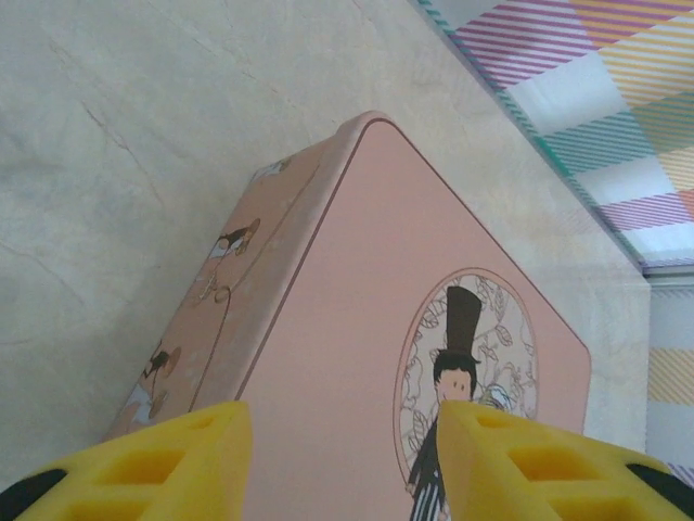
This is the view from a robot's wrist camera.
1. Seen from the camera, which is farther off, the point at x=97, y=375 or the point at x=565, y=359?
Probably the point at x=565, y=359.
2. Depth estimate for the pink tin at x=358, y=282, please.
Close to 154 mm.
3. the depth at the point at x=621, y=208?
It's 583 mm away.
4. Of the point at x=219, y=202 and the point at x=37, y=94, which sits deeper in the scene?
the point at x=219, y=202
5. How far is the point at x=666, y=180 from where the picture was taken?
506 mm, roughly.
